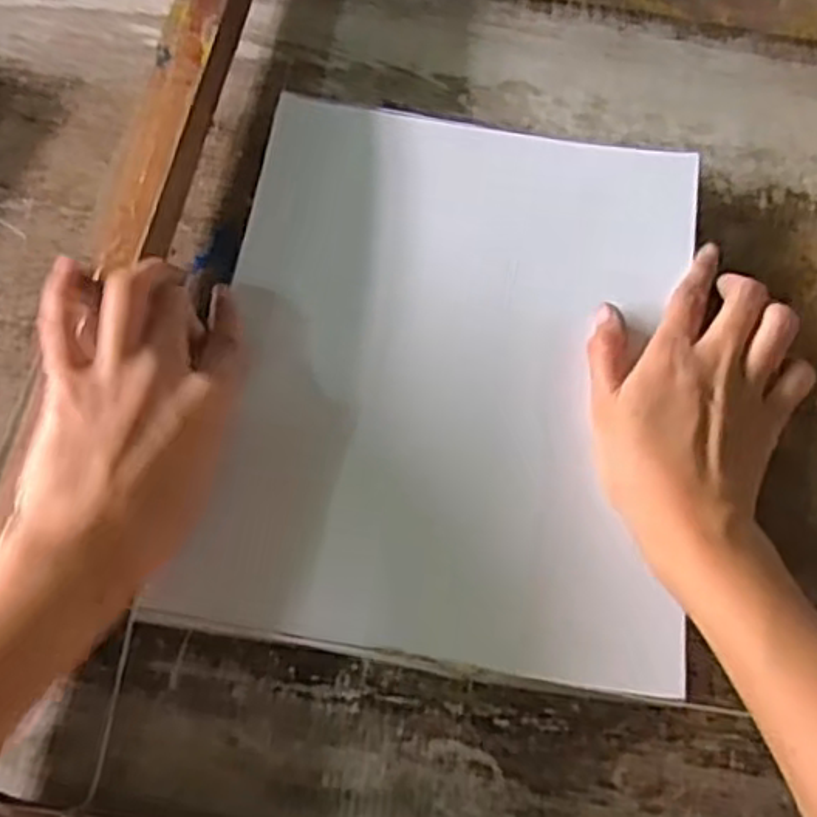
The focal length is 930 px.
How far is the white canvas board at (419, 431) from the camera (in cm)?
43.2
